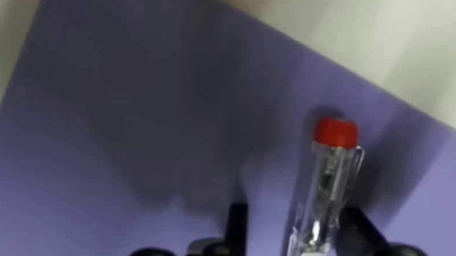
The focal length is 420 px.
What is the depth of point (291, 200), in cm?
17.1
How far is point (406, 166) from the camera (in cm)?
17.1
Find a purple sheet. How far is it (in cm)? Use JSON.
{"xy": [165, 99], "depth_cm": 15.5}
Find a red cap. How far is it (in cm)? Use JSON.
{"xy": [336, 132], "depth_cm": 14.5}
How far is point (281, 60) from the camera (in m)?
0.154
